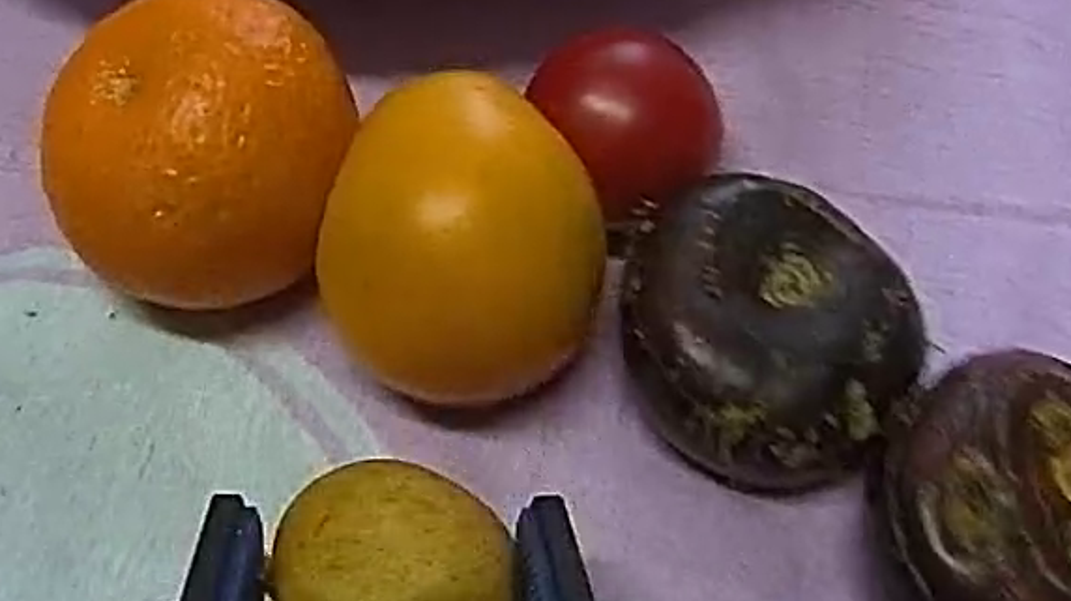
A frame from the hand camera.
the on-screen vertical direction for getting the small yellow-brown fruit near [396, 600] to the yellow-orange fruit near [461, 240] is up
To place the small yellow-brown fruit near [396, 600] at the red tomato near [630, 113], the robot would have to move it horizontally to the right in the image.
For the yellow-orange fruit near [461, 240] to get to the red tomato near [630, 113], it must be dragged across the image to the right.
The vertical direction in the picture that takes the red tomato near [630, 113] to the small yellow-brown fruit near [396, 600] is down.
